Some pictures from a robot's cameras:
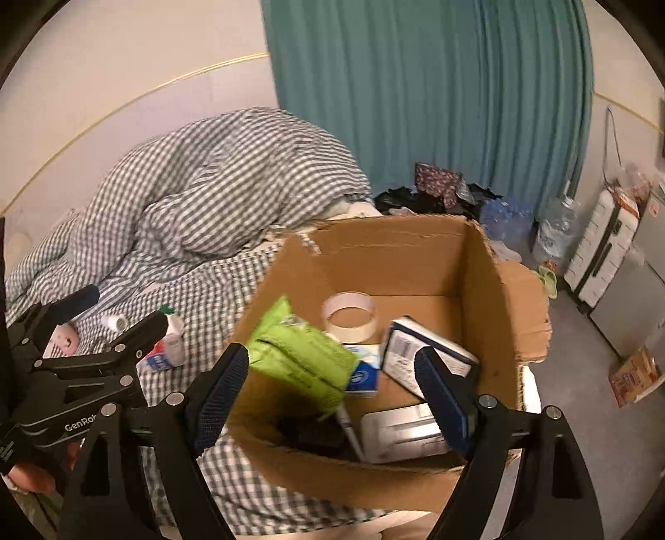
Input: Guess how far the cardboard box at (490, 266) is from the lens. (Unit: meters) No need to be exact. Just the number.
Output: 0.24
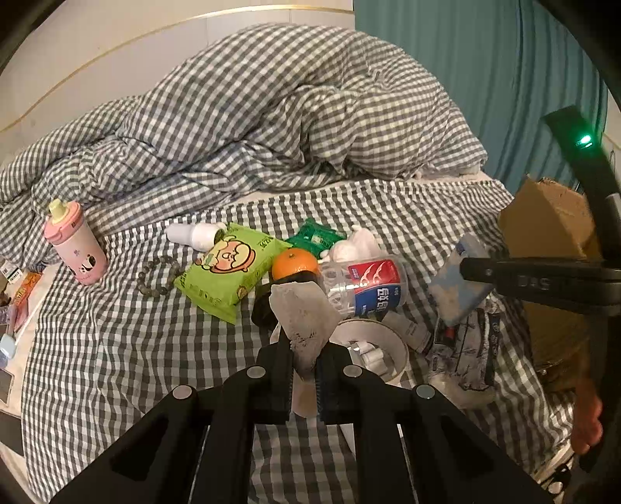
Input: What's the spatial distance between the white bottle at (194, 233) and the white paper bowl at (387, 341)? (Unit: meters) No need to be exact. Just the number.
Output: 0.29
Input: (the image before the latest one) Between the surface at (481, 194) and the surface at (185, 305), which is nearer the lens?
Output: surface at (185, 305)
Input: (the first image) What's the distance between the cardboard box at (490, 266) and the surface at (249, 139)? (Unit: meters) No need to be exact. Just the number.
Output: 0.57
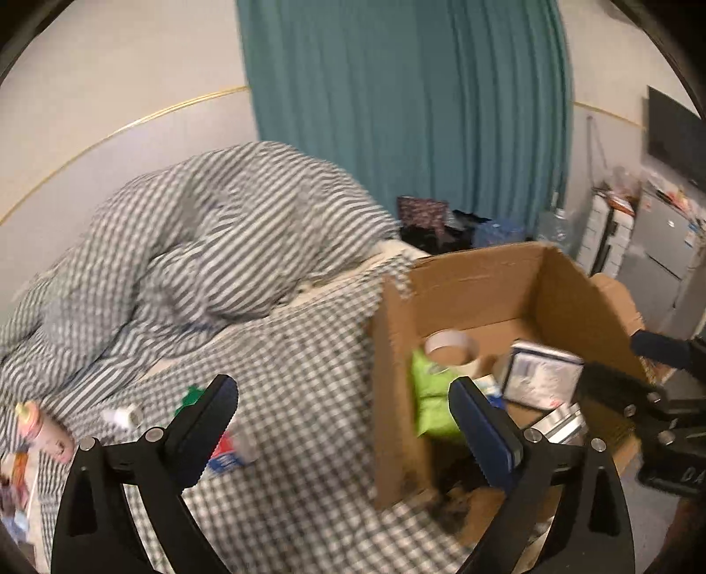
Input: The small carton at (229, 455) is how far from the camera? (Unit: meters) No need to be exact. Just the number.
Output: 0.28
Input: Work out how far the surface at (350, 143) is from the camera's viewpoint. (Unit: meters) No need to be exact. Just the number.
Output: 1.44
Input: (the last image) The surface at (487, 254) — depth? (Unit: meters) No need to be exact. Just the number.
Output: 0.33
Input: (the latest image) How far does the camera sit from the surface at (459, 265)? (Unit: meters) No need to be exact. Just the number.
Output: 0.34
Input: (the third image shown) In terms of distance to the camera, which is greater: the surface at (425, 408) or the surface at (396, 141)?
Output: surface at (396, 141)
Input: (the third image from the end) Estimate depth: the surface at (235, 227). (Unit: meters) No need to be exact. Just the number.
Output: 0.53
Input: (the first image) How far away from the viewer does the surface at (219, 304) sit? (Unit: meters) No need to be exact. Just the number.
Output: 0.48
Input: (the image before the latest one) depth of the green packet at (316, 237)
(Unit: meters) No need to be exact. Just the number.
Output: 0.33
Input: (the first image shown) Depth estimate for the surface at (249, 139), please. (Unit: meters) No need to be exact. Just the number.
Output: 0.53
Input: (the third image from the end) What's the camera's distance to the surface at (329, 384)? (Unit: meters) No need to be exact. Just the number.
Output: 0.27
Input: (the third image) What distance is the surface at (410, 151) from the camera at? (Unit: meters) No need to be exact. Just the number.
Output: 1.68
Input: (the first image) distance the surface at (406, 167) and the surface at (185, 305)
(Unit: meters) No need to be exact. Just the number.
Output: 1.78
